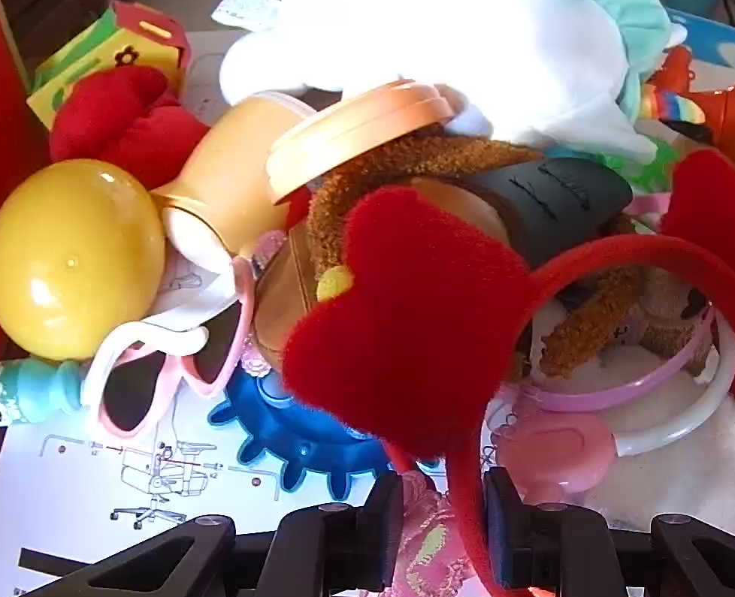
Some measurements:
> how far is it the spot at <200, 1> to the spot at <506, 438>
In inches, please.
67.0 in.
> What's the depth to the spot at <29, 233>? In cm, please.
21.9 cm.
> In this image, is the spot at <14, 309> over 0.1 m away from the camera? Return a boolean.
True
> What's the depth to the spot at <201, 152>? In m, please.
0.278 m.
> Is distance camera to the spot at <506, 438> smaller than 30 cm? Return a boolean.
True
